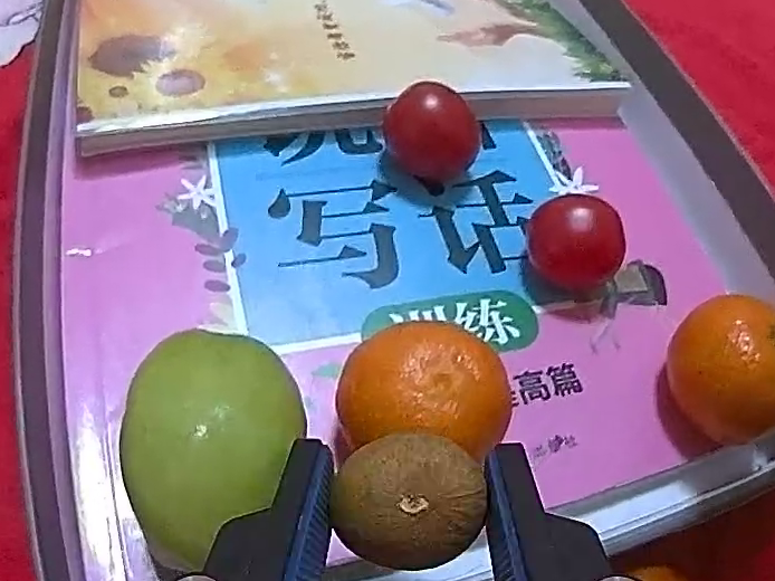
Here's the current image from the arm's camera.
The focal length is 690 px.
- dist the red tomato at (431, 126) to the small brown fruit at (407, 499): 0.13 meters
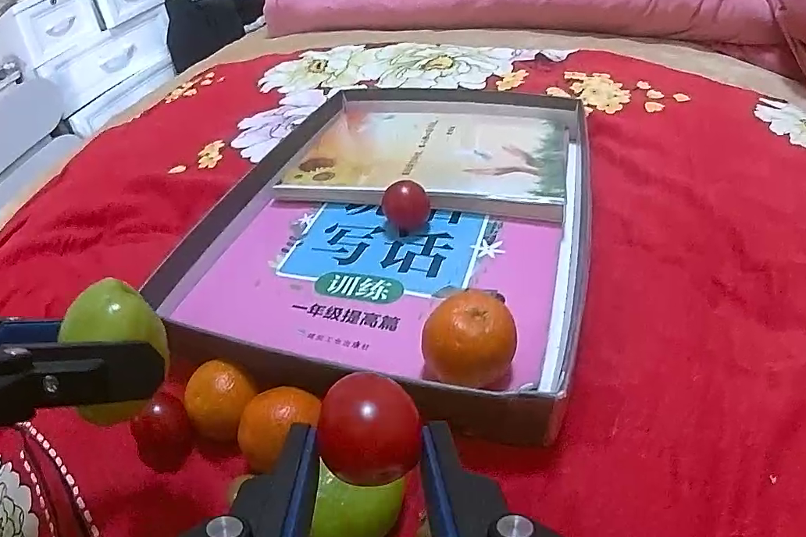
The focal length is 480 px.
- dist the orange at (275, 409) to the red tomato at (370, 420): 0.10 meters
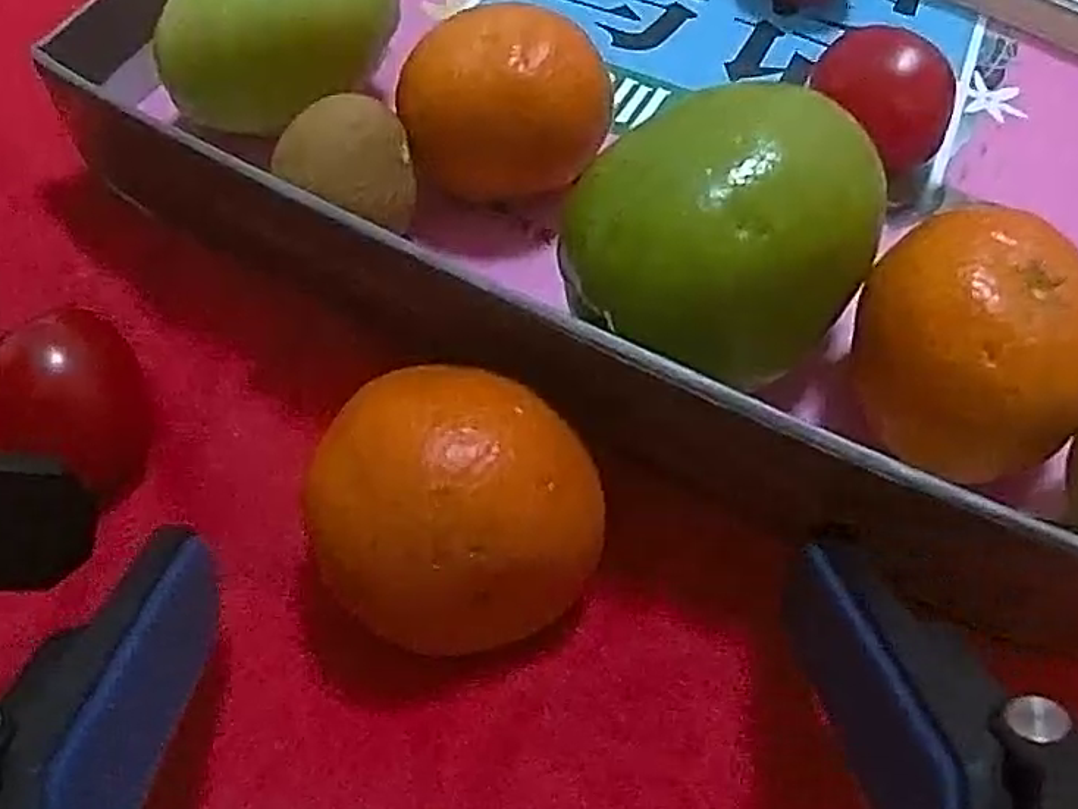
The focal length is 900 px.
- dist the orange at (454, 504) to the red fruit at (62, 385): 0.07 meters
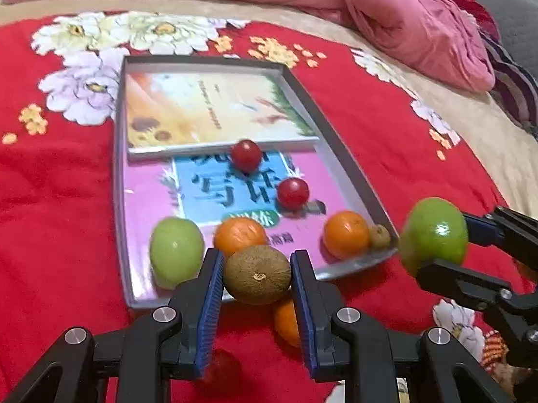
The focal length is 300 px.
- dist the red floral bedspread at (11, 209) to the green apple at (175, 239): 0.16 meters
